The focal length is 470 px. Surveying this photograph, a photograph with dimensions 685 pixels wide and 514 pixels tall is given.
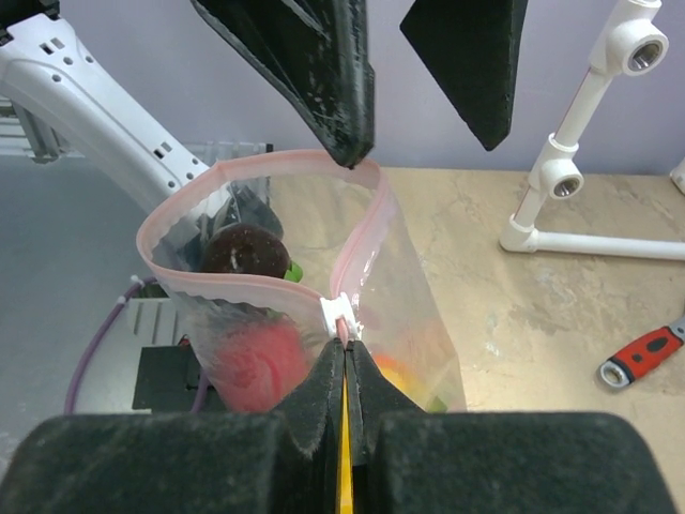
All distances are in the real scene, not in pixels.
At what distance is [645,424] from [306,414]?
547 millimetres

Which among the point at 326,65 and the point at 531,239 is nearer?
the point at 326,65

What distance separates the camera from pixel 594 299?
596 millimetres

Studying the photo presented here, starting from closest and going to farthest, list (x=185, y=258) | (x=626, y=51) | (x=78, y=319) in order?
(x=185, y=258) → (x=626, y=51) → (x=78, y=319)

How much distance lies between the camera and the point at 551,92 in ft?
2.26

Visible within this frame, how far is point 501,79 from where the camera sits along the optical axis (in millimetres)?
176

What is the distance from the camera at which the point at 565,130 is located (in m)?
0.49

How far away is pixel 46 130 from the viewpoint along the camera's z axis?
62.8cm

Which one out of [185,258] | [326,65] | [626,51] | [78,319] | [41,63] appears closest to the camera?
[326,65]

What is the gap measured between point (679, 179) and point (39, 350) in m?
0.96

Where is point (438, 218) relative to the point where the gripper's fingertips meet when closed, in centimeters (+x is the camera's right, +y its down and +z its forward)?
(13.6, -8.2, 51.5)

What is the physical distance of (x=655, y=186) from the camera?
0.78 meters

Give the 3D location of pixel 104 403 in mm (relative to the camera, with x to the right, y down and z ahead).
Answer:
(-223, 137, 434)

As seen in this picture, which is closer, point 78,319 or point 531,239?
point 78,319

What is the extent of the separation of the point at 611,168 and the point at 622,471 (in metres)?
0.91

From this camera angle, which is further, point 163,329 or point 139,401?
point 163,329

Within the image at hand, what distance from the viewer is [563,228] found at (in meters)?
0.68

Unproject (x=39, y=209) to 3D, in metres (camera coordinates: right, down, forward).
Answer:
(-0.378, -0.059, 0.582)

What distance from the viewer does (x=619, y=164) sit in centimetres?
79.9

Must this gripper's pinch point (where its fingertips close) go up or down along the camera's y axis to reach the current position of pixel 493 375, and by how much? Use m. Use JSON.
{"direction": "down", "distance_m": 0.102}

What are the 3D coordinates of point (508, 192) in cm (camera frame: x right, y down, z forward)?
(26.0, -10.1, 72.1)

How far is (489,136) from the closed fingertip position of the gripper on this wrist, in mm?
104

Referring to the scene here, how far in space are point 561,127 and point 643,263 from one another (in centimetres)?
29.0

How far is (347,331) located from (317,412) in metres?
0.06

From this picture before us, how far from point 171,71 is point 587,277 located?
62.4 centimetres

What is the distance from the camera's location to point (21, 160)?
637 mm

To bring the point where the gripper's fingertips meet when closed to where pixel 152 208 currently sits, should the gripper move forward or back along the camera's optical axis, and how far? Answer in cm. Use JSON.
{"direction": "forward", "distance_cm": 25.6}
